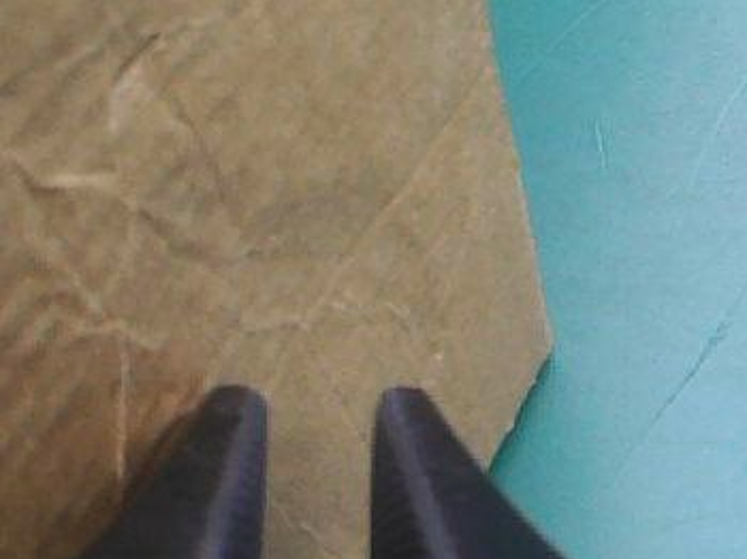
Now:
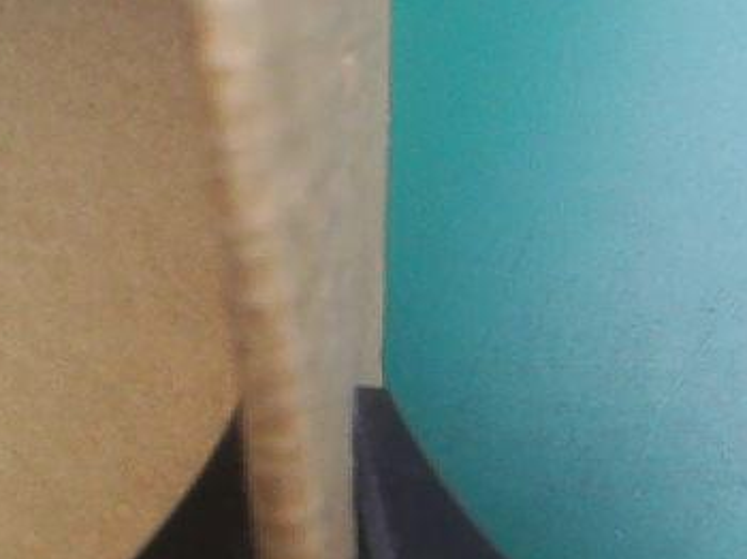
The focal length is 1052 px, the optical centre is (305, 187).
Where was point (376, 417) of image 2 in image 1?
on the gripper
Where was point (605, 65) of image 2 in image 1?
out of view
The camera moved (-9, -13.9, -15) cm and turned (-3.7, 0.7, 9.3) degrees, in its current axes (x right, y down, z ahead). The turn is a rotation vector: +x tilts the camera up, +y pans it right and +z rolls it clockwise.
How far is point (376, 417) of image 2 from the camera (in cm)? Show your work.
Same point in image 1: it moves with the camera, so can't triangulate
Estimated depth ≈ 10.9 cm
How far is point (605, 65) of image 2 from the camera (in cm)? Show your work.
Same point in image 1: out of view, so can't triangulate
Estimated depth ≈ 47.4 cm
